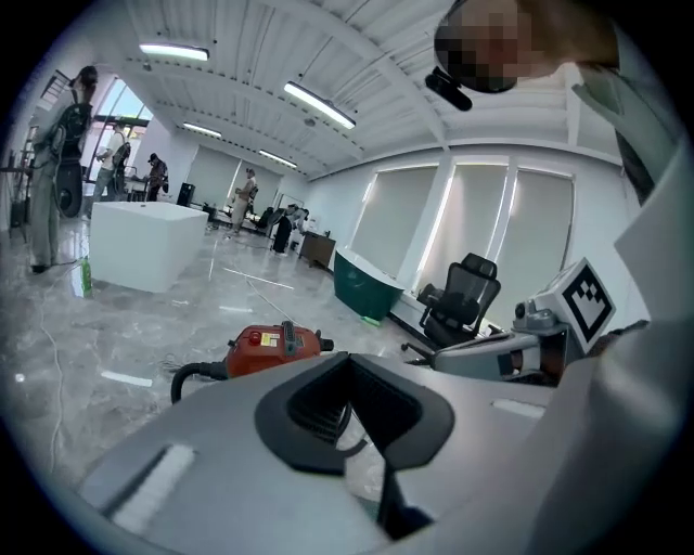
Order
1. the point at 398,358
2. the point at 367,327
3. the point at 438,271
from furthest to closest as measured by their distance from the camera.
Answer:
1. the point at 438,271
2. the point at 367,327
3. the point at 398,358

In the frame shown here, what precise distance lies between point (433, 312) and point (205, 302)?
1968mm

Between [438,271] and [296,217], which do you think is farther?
[296,217]

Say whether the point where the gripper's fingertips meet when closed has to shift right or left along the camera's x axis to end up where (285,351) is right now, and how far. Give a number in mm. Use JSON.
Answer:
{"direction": "left", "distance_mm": 175}

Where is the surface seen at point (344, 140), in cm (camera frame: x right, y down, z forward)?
(-2.6, -278.6, 281.7)

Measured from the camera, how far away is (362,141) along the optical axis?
280.4cm

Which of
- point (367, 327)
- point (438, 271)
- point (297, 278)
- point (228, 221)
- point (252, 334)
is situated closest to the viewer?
point (252, 334)

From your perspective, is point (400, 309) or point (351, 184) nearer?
point (400, 309)

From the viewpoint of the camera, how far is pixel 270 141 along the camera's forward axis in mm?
3537

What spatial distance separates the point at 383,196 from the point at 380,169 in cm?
69.6

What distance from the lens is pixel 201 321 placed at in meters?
0.860

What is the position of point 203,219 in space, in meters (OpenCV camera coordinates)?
(-1.823, -0.714, 1.648)

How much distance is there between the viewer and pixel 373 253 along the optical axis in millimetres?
3036

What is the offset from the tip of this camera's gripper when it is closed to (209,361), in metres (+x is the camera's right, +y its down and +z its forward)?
(-0.709, 0.395, 0.532)

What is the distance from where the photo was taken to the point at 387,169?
2942 mm

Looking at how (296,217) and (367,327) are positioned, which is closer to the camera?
(367,327)

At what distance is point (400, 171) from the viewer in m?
2.747

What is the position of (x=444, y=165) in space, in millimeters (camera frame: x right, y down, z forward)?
(1474, -1648, 1961)

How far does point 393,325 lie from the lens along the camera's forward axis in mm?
2083

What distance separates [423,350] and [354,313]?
36.63 inches

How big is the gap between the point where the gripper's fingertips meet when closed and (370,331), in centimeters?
171.9

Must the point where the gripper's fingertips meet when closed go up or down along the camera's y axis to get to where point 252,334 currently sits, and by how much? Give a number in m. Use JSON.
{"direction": "down", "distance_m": 0.129}

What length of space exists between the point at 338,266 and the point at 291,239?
139.54 inches

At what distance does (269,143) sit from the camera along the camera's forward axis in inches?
144.05

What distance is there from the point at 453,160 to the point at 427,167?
50.1 cm

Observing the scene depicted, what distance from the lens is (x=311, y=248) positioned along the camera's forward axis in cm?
368.9

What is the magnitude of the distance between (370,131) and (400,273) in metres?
2.644
